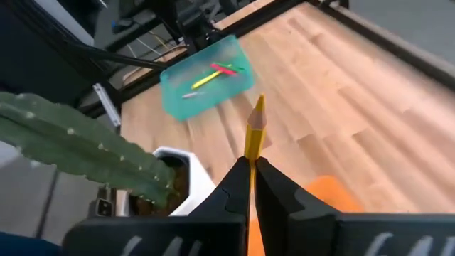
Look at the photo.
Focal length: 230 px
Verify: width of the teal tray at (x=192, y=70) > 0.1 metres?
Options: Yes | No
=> Yes
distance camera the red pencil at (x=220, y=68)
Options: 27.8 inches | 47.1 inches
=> 27.8 inches
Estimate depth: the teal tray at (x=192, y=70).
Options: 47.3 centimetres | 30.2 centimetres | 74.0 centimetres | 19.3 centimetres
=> 74.0 centimetres
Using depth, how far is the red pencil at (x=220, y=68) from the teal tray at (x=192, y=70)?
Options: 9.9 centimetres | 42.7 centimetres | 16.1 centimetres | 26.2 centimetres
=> 9.9 centimetres
